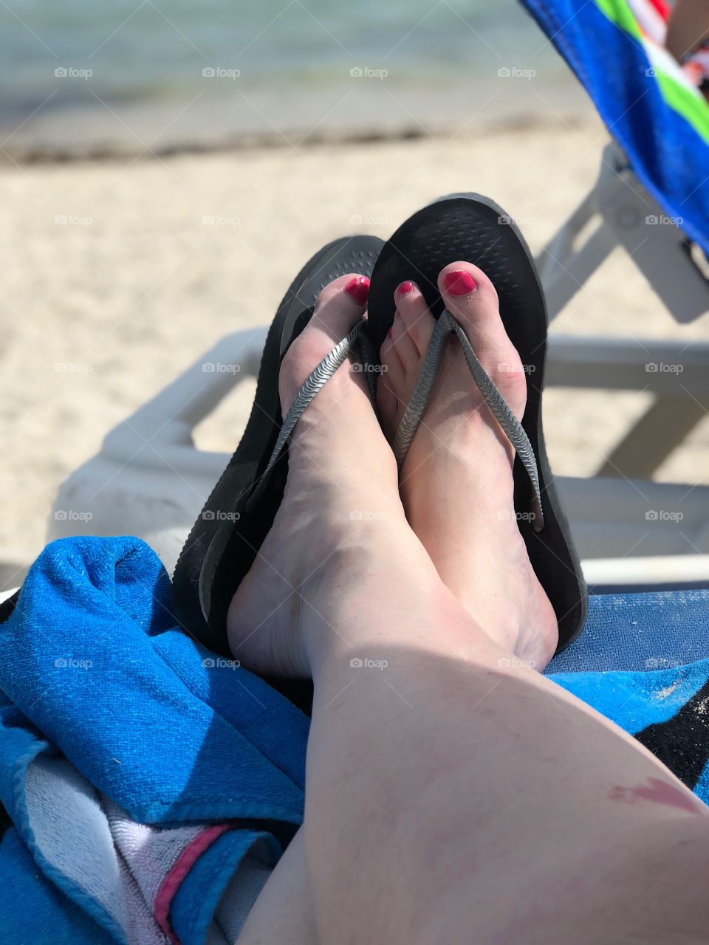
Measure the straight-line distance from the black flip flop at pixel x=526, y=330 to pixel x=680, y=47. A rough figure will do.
approx. 13 in

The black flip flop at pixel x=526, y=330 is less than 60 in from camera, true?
yes

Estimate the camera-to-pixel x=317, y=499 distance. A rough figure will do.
approx. 26 in

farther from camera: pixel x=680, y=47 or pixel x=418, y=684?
pixel x=680, y=47

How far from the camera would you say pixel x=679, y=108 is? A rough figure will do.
approx. 33 in

